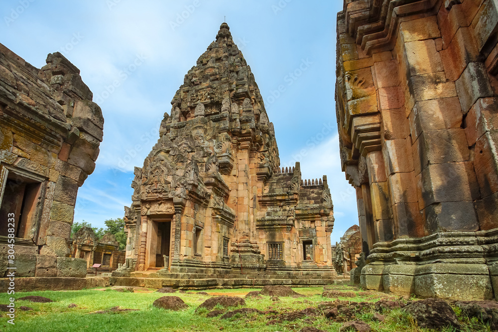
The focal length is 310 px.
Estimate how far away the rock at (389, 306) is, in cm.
319.1
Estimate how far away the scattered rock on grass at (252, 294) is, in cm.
594.5
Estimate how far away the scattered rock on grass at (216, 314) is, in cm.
365.8
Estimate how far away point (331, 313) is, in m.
3.143
